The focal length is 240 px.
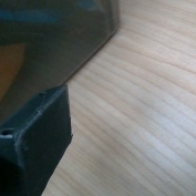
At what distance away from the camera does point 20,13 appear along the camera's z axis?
0.128 m

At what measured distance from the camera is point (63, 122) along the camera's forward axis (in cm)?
9.2

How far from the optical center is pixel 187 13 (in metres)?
0.194

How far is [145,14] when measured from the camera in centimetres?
20.5

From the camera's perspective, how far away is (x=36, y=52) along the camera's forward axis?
14.5 cm

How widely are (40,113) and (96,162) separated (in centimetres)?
7.1

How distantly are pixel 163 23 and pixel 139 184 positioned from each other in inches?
5.15

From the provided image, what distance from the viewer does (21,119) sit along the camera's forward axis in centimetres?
7.4

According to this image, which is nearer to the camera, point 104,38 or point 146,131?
point 146,131

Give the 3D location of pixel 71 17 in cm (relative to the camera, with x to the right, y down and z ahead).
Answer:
(-1.6, -5.1, 15.4)

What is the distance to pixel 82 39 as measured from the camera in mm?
170

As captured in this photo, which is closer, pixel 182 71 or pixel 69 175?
pixel 69 175

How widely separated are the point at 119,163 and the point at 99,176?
1.3 centimetres

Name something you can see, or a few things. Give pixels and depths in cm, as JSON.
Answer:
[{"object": "box wall", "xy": [18, 27], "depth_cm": 13.1}]

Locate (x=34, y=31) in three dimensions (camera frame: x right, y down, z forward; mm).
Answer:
(-34, -37, 139)

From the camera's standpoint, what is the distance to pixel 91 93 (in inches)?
6.57

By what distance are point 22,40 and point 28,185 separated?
8.7cm

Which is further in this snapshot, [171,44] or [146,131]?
[171,44]
